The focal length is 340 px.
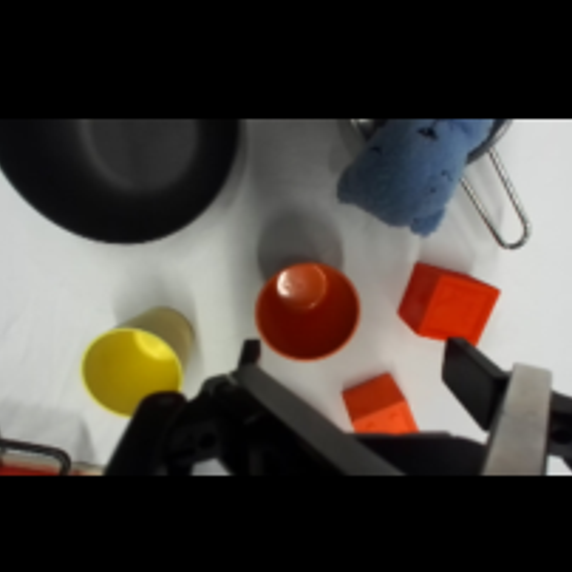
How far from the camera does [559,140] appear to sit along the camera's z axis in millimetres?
305

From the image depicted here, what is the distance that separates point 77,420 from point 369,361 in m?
0.313

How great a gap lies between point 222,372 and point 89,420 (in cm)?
15.4

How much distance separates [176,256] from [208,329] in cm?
7.7

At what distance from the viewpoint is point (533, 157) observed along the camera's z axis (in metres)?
0.308

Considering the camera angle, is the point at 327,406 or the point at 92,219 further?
the point at 327,406

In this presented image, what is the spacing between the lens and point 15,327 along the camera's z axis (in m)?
0.330

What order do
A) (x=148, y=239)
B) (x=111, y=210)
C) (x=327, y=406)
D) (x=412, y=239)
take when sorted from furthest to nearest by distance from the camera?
(x=327, y=406) > (x=412, y=239) > (x=111, y=210) > (x=148, y=239)

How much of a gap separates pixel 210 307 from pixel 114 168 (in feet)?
0.481

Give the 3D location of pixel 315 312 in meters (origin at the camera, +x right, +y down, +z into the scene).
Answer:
(0.028, 0.026, 0.322)

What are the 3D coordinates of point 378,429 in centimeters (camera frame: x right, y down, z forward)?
(8.5, 13.3, 31.2)

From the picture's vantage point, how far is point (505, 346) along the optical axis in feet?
1.145

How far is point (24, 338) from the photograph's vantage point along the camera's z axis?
0.333m

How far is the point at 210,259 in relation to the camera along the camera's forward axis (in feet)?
1.054

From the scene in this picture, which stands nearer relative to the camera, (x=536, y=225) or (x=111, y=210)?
(x=111, y=210)

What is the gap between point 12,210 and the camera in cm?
30.6

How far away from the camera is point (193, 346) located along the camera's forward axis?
34.1cm

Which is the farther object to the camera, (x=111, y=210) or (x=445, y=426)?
(x=445, y=426)

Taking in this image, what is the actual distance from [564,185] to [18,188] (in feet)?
1.455

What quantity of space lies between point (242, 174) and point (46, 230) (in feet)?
0.605

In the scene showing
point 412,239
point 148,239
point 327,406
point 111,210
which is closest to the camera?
point 148,239

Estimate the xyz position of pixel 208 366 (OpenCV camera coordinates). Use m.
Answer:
(-0.079, 0.083, 0.345)

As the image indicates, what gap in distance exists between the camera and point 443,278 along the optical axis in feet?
0.922
